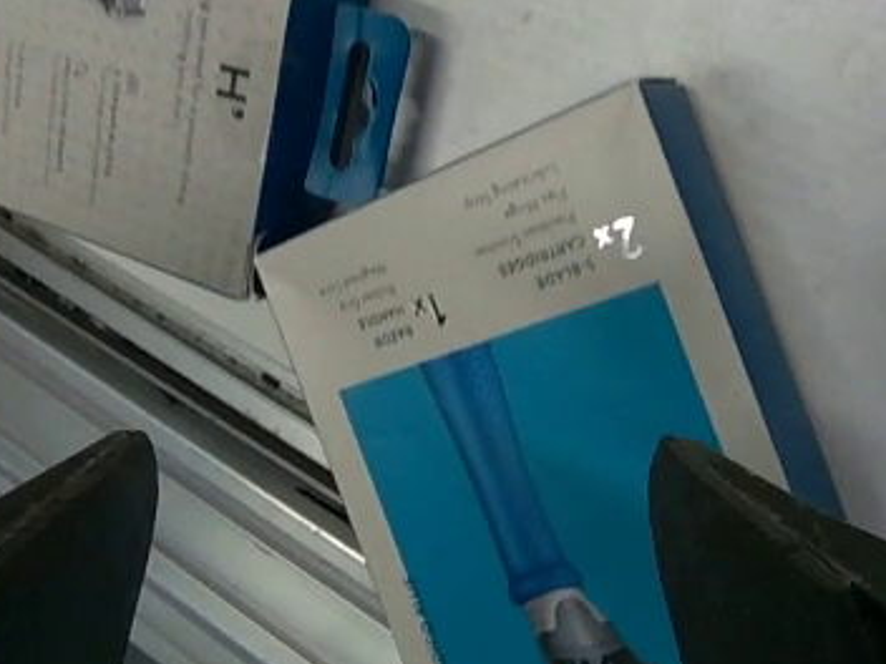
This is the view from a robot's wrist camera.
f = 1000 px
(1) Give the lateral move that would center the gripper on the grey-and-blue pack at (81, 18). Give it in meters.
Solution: Left 0.088 meters.
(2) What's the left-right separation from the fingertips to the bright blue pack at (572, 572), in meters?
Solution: Right 0.042 meters.
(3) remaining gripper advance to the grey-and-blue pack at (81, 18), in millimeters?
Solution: 162 millimeters.
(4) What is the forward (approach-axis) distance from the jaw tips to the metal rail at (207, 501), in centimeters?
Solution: 8.7 centimeters.
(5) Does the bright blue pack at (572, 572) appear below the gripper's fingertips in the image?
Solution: Yes.
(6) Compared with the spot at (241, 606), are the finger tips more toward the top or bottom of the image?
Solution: Top.
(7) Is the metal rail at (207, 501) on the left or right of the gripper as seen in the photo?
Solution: Left.
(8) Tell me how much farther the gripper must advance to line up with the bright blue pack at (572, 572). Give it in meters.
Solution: 0.021 meters.
